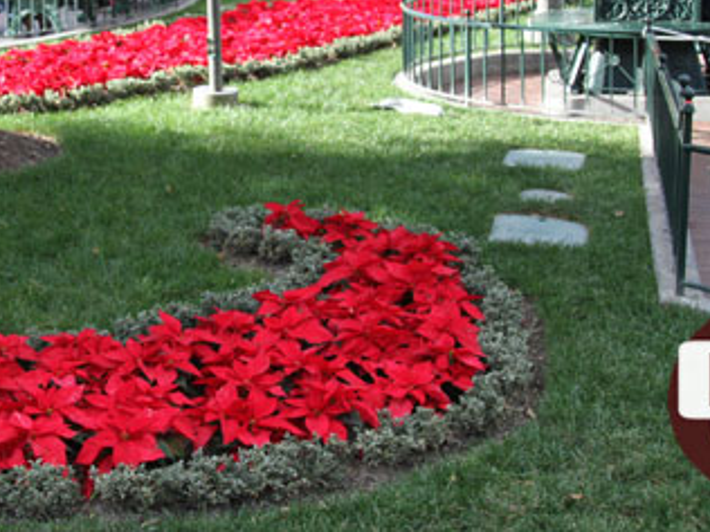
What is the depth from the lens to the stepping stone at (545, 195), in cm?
742.6
